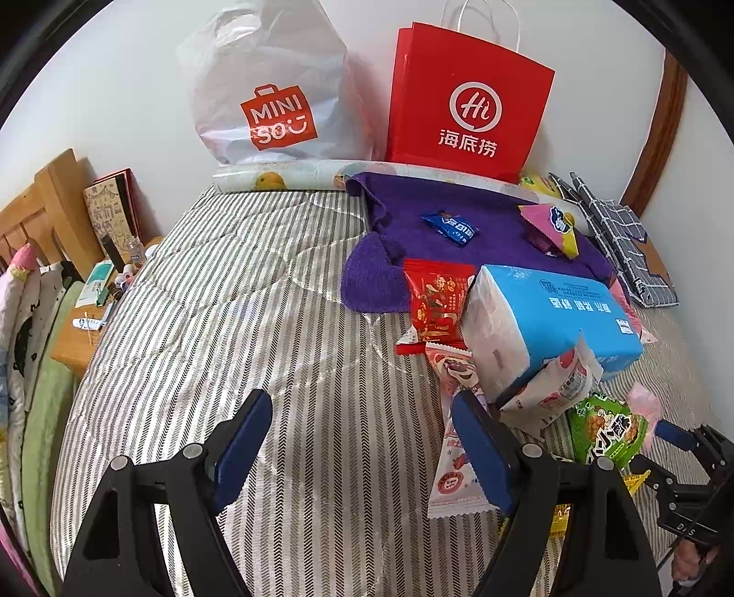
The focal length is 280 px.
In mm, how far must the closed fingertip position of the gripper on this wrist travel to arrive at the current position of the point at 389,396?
51

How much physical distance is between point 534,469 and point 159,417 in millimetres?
204

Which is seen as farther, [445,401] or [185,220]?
[185,220]

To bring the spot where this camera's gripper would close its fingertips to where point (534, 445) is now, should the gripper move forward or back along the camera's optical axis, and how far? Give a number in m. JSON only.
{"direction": "back", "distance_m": 0.060}

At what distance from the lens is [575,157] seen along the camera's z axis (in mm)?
422

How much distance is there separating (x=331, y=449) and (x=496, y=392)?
11.0cm

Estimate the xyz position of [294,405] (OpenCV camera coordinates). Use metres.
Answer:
(-0.042, 0.053, 0.165)

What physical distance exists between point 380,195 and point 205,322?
0.255 m

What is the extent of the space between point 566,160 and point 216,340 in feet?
2.374

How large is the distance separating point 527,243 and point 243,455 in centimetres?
38.6

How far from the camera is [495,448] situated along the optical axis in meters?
0.073

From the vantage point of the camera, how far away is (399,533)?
0.389 ft

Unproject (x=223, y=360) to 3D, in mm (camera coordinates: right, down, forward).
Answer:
(-98, 28, 180)

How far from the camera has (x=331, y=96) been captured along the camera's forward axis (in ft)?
0.899

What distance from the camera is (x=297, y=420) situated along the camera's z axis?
0.522 feet

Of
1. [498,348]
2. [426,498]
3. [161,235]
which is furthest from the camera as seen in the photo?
[161,235]

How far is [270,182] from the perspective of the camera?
1.085ft

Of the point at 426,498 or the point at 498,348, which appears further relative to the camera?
the point at 498,348

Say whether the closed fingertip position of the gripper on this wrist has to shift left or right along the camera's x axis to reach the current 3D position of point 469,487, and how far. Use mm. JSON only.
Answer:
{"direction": "right", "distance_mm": 51}

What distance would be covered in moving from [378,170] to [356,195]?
1.80 inches

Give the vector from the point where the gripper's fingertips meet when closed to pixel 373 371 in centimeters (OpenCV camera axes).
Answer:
(0.7, 0.0, 5.7)

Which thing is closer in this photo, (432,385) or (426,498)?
(426,498)

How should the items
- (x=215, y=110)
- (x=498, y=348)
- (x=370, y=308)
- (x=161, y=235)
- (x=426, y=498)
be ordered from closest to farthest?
1. (x=426, y=498)
2. (x=498, y=348)
3. (x=370, y=308)
4. (x=215, y=110)
5. (x=161, y=235)

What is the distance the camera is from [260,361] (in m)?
0.183

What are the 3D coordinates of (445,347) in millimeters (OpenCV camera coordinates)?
(60, 20, 196)

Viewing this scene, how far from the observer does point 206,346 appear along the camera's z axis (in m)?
0.186

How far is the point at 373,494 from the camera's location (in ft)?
0.437
